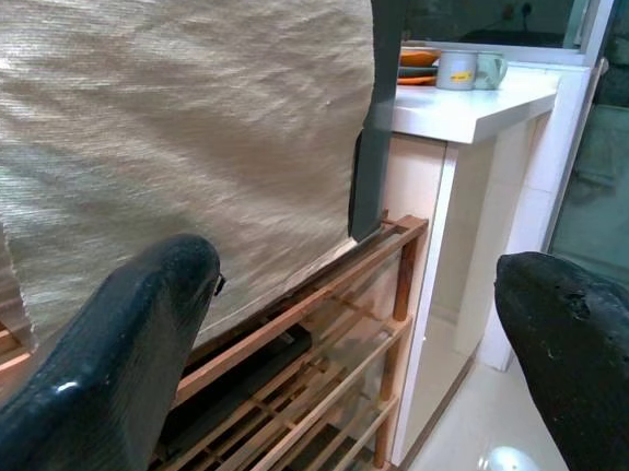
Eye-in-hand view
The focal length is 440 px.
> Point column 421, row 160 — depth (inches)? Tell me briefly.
Point column 421, row 160 is at a depth of 25.9 in.
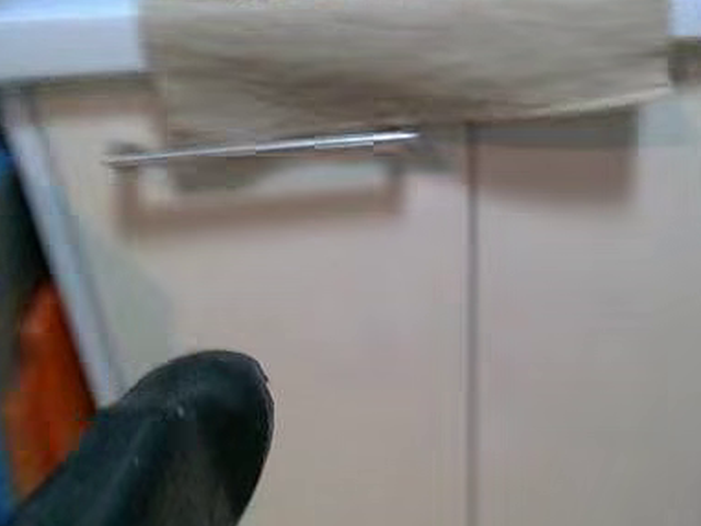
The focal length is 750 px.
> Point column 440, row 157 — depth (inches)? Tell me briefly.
Point column 440, row 157 is at a depth of 21.3 in.
